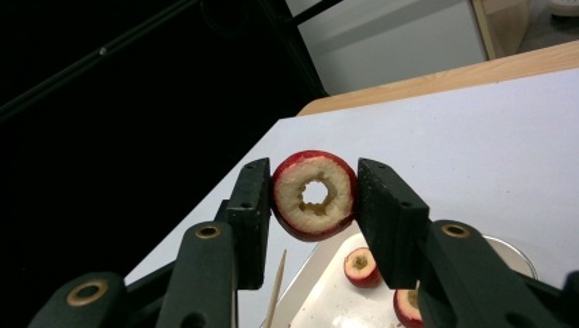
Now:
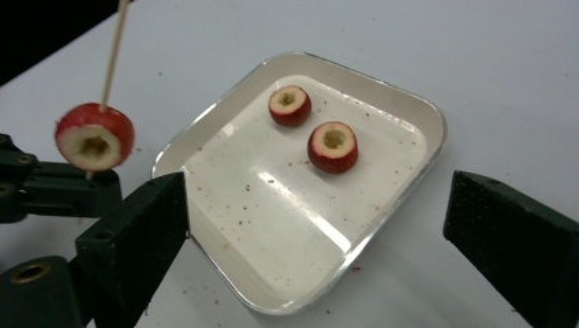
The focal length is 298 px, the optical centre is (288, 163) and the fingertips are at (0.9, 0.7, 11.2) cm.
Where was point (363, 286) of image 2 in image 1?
out of view
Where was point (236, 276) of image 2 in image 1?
out of view
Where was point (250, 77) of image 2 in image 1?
[322, 243]
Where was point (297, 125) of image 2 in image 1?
[375, 286]
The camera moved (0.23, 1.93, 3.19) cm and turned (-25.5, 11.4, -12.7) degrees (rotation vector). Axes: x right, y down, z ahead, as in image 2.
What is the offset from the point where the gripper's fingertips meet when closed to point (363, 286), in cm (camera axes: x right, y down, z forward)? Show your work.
Match in image 1: out of view, so can't triangulate
Depth by eye ≈ 14.6 cm
Right of the camera = (x - centre x) × depth / focal length = (363 - 288) × 14.6 / 298 = 3.7 cm
Down from the camera = (y - centre y) × depth / focal length = (286 - 163) × 14.6 / 298 = 6.0 cm
From the fingertips = (right, down, depth) - fingertips = (3.7, 6.0, 14.6) - (0.9, 0.7, 11.2) = (2.8, 5.3, 3.4) cm
Would the fingertips close on that exact spot? no
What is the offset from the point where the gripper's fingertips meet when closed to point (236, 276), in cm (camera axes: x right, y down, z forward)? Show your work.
Match in image 1: out of view, so can't triangulate
Depth by eye ≈ 15.6 cm
Right of the camera = (x - centre x) × depth / focal length = (236 - 288) × 15.6 / 298 = -2.7 cm
Down from the camera = (y - centre y) × depth / focal length = (276 - 163) × 15.6 / 298 = 5.9 cm
From the fingertips = (right, down, depth) - fingertips = (-2.7, 5.9, 15.6) - (0.9, 0.7, 11.2) = (-3.6, 5.2, 4.4) cm
Would the fingertips close on that exact spot? no
